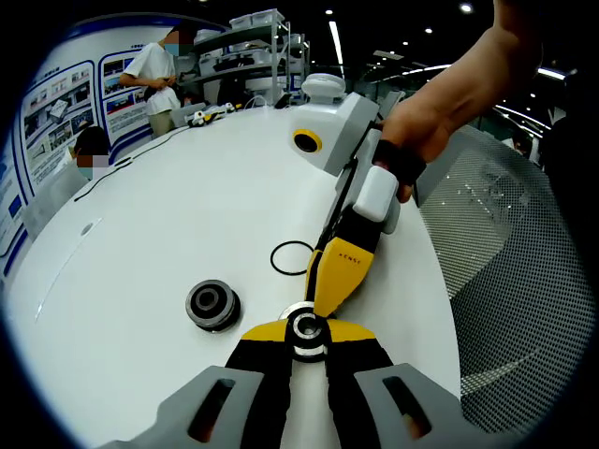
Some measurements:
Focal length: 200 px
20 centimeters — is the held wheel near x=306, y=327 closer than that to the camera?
yes
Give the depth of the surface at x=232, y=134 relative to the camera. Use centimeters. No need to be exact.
61 centimeters
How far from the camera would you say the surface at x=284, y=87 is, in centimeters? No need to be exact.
218 centimeters
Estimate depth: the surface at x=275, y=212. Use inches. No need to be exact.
10 inches
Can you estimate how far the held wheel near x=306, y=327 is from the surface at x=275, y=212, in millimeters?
153 millimeters
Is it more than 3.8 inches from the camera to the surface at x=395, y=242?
yes
